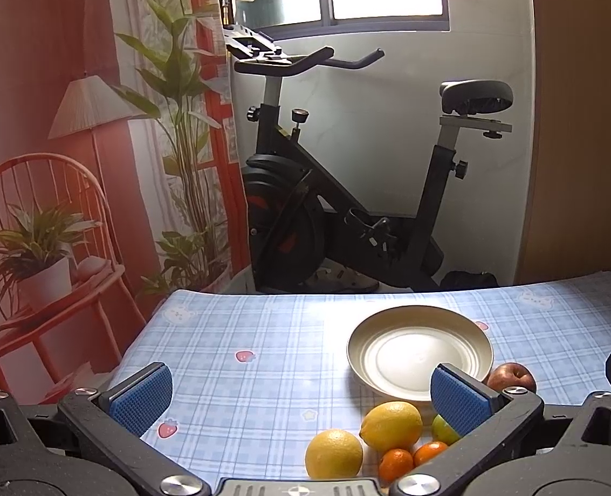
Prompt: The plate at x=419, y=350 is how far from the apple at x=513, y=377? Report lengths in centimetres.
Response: 15.7

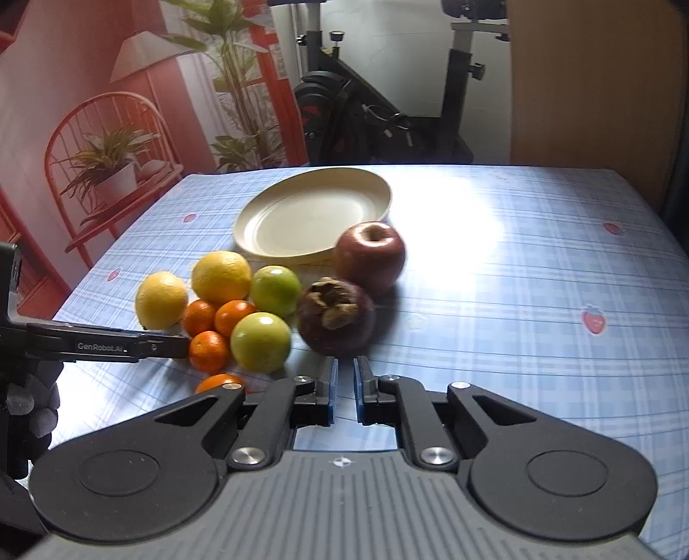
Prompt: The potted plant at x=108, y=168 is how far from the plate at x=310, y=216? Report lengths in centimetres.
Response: 72.3

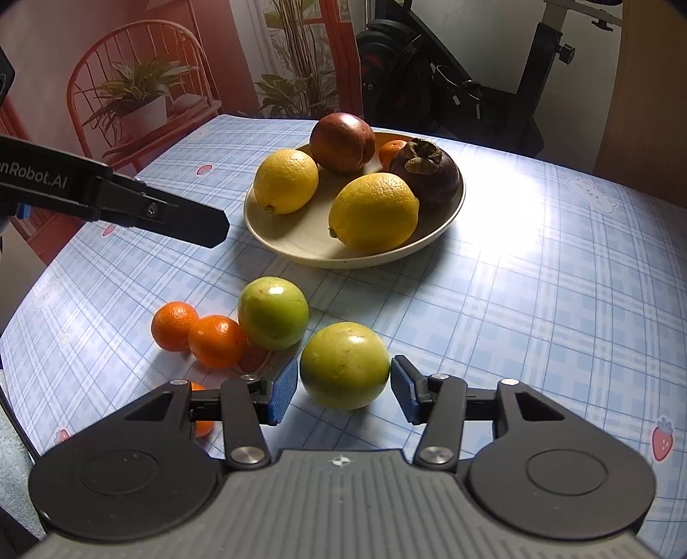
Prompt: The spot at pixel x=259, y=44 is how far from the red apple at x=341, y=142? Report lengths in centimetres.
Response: 71.8

